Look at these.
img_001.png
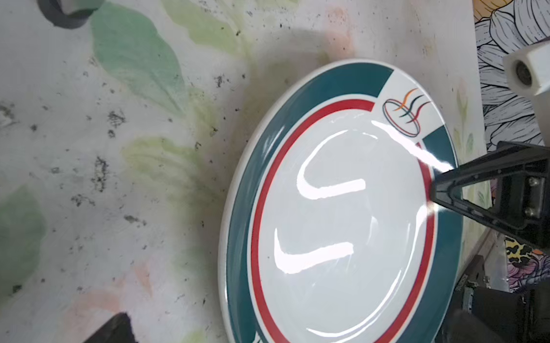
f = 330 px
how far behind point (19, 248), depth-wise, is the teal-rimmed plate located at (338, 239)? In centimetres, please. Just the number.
10.2
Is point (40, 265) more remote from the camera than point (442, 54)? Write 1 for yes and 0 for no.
0
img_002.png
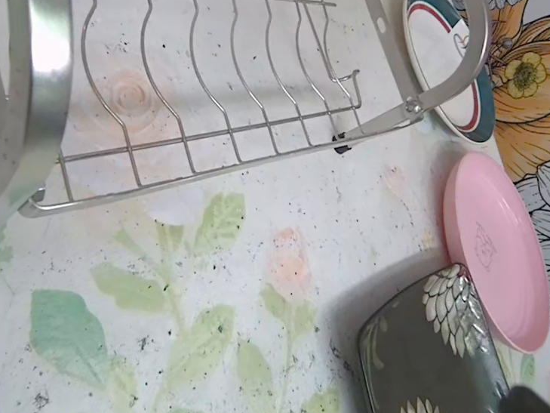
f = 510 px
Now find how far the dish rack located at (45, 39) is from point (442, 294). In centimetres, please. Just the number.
43.7
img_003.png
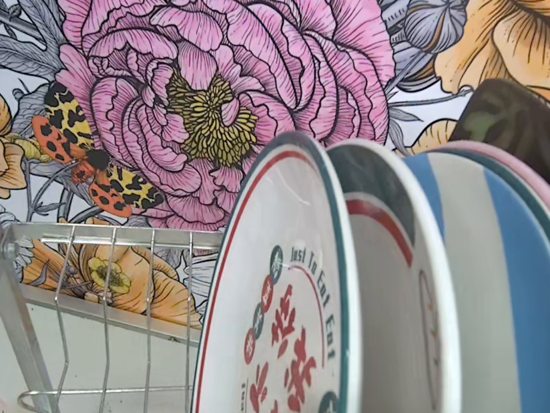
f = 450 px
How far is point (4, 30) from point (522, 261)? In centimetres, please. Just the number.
49.4
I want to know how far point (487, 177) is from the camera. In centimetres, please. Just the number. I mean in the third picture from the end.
23.2
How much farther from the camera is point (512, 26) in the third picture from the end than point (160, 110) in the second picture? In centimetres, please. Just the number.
26.3
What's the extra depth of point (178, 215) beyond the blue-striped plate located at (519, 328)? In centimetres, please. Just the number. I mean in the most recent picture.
41.4
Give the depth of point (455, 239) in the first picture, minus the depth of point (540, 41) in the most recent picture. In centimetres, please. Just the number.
-10.8
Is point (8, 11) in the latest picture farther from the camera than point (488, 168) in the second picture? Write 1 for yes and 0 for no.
0
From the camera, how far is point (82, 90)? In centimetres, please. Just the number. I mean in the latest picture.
47.9
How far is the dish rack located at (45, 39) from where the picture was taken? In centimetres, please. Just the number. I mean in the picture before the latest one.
11.8
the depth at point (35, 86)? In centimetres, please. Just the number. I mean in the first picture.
11.9
